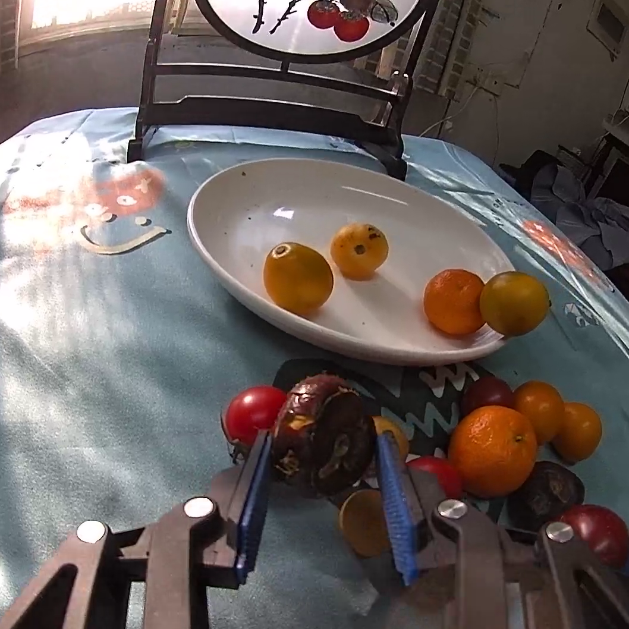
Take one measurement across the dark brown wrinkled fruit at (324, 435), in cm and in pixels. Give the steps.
Real span ≈ 3.8 cm
Endpoints: (304, 488), (346, 382)
Apparent span = √((346 − 304)² + (488 − 382)²) = 114 px
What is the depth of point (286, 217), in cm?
29.0
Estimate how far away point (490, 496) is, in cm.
15.3
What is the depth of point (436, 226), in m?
0.328
